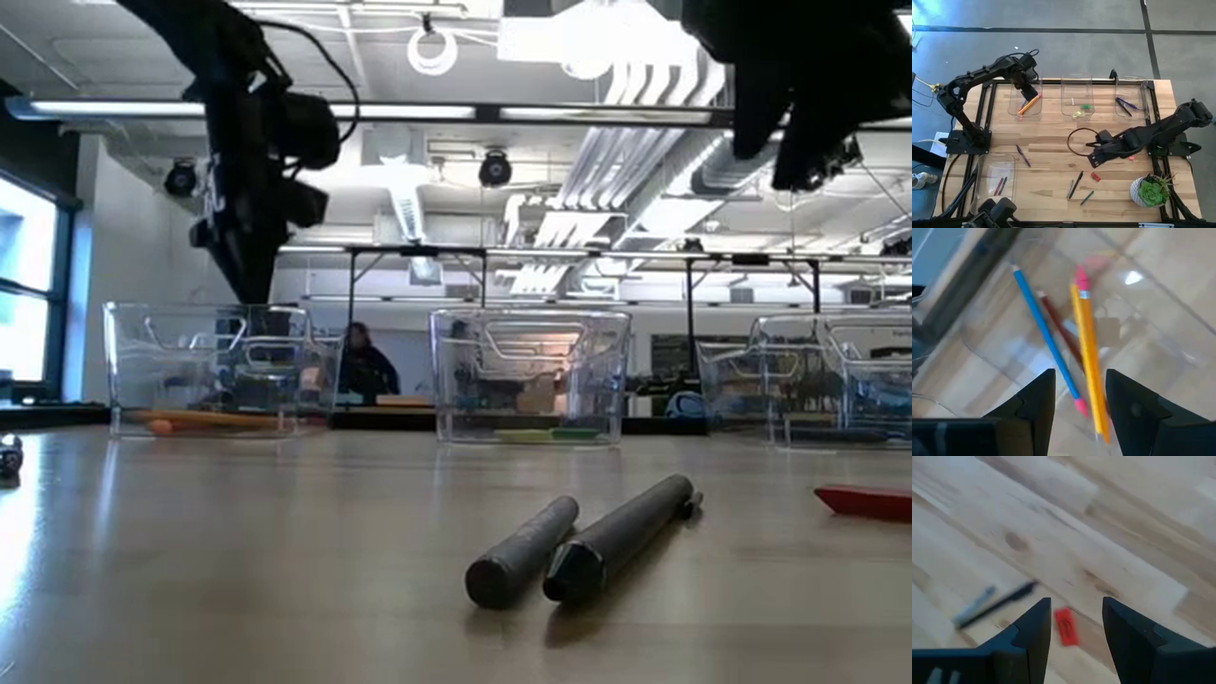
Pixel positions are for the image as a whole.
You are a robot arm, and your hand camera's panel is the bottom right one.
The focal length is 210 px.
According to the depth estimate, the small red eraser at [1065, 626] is 0.259 m from the camera.
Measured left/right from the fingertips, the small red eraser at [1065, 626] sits 0.003 m to the left.
